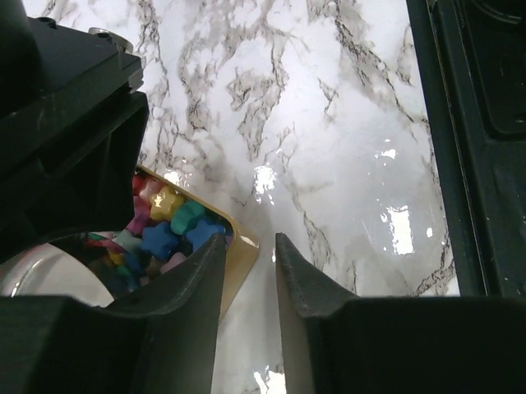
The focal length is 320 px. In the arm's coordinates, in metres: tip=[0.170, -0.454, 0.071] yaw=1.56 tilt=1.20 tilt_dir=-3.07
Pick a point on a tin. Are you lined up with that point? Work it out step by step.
Tin: at (237, 269)
Where the gripper would land, going straight down: (272, 257)
Gap right in the picture ≈ -0.017 m
Gap up in the picture ≈ -0.008 m
Picture right, in the arm's axes = (cos(yaw), sin(yaw)) = (cos(1.56), sin(1.56)) = (0.011, 1.000)
Picture up, in the arm's axes = (-sin(yaw), cos(yaw)) = (-1.000, 0.011)
Move = gap right · picture right + gap up · picture up = -0.017 · (0.011, 1.000) + (-0.008) · (-1.000, 0.011) = (0.008, -0.017) m
Target = tip + move = (0.170, -0.454) + (0.008, -0.017) = (0.178, -0.471) m
Distance to move = √(0.008² + (-0.017)²) = 0.019 m
Lined up (within 0.02 m)? 0.019 < 0.02, so yes
